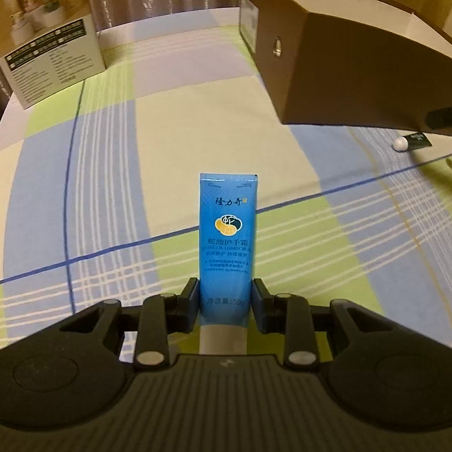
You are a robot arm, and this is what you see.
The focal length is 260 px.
<question>At a 50 millimetres opening, is the blue tube narrow enough for the gripper fingers?</question>
<answer>Yes.</answer>
<question>hey, in this photo is the blue tube on the left or right side of the brown box at (342, 62)?</question>
<answer>left</answer>
<question>Toward the blue tube in the image: is the brown box at (342, 62) moved up or down?</question>
<answer>down</answer>
